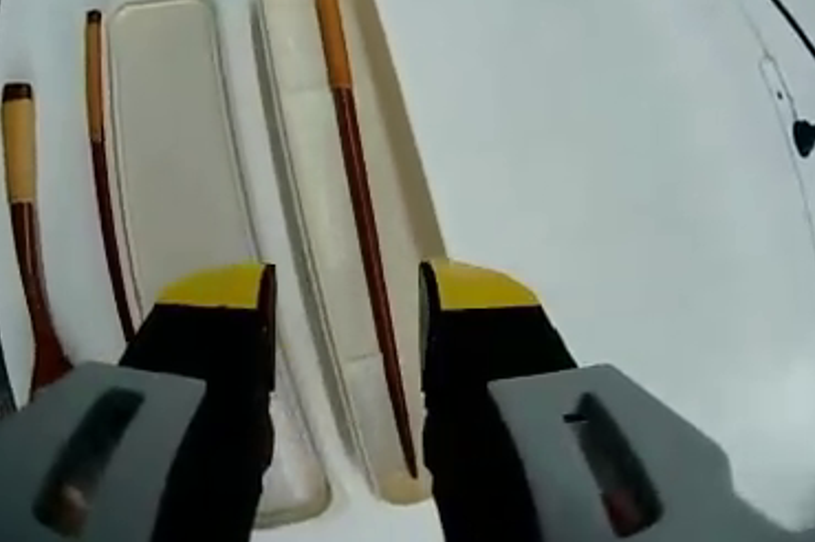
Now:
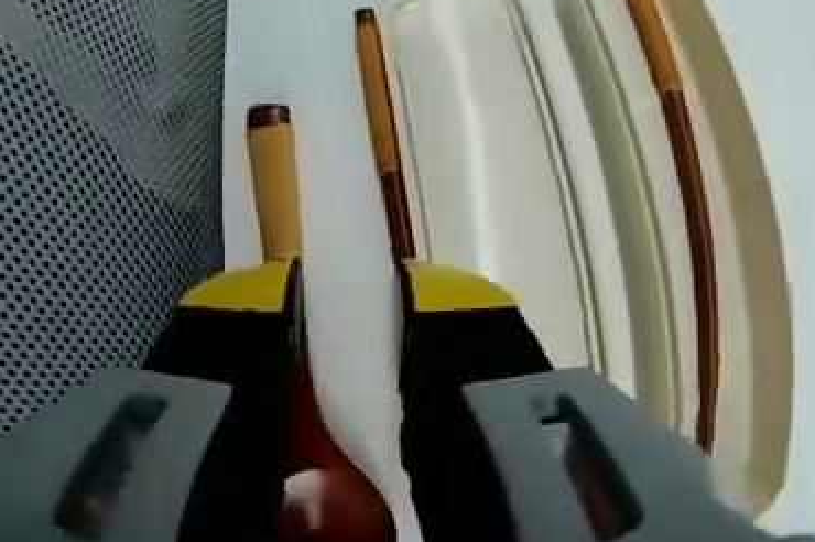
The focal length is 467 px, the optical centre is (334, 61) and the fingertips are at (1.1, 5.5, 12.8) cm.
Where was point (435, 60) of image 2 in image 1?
[143, 57]
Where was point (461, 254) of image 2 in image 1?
[151, 222]
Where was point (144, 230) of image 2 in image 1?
out of view
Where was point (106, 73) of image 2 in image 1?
out of view
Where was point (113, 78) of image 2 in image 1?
out of view
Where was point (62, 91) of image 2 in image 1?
out of view
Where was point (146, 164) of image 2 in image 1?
out of view
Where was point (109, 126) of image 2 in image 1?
out of view
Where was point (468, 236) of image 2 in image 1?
[157, 208]
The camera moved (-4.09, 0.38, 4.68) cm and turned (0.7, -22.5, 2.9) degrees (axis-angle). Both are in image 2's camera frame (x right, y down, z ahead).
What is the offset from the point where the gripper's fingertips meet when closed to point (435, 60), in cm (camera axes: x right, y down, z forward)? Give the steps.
Same point in image 1: (143, 57)
Lens distortion: too large to triangulate
Depth by eye ≈ 16.9 cm
Right of the camera = (x - centre x) × depth / focal length = (435 - 334) × 16.9 / 467 = 3.7 cm
Down from the camera = (y - centre y) × depth / focal length = (60 - 61) × 16.9 / 467 = 0.0 cm
Offset = (right, down, depth) - fingertips = (3.7, 0.0, 16.9) - (1.1, 5.5, 12.8) = (2.6, -5.5, 4.1) cm
Between the fingers? no
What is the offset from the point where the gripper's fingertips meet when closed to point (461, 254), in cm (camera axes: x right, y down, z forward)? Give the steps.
Same point in image 1: (151, 222)
Lens distortion: too large to triangulate
Depth by eye ≈ 13.5 cm
Right of the camera ≈ 4.0 cm
Down from the camera ≈ 6.1 cm
Offset = (right, down, depth) - fingertips = (4.0, 6.1, 13.5) - (1.1, 5.5, 12.8) = (2.9, 0.6, 0.7) cm
Between the fingers? maybe
